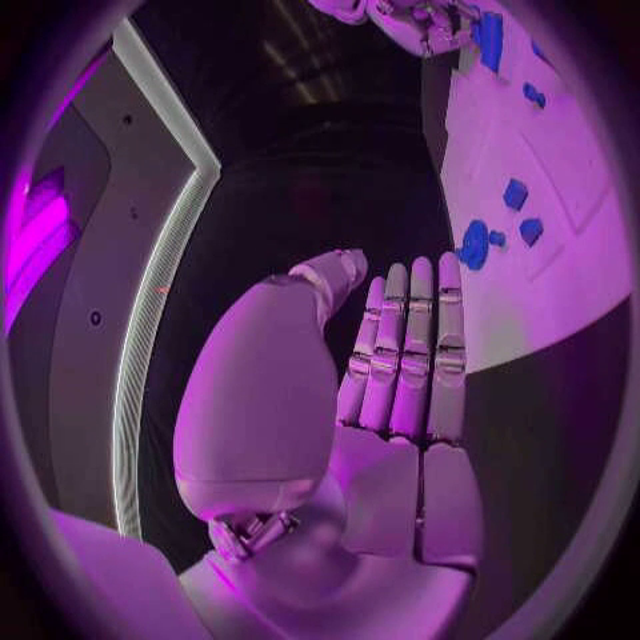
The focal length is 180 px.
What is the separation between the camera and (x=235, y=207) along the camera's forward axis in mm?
992

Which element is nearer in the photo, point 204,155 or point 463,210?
point 463,210

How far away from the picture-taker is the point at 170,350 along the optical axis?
88.7 cm

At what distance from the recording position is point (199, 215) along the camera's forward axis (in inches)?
46.18

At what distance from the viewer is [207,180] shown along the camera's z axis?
120.4 centimetres

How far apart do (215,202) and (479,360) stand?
157.7 cm

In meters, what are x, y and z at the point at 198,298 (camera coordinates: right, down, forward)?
(-0.712, -0.108, 0.898)

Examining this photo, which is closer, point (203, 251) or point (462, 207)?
point (462, 207)

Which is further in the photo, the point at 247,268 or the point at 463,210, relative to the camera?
the point at 247,268

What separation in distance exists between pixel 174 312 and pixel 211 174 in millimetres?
1003

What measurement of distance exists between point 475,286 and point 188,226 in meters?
1.664

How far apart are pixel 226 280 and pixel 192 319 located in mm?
285

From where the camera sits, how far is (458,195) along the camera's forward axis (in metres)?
0.254

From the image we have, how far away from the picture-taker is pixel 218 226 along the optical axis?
3.306 ft

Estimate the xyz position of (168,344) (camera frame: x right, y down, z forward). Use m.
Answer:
(-0.968, 0.117, 0.902)

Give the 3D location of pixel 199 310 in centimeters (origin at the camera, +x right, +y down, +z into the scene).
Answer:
(-67.9, -5.1, 87.1)

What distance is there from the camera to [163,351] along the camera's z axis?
0.909 metres

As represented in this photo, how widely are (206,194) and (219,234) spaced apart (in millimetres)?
601

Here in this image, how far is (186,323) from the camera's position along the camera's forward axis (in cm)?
88.5

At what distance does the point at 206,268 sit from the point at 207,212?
19.03 inches

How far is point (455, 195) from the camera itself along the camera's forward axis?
0.869 feet
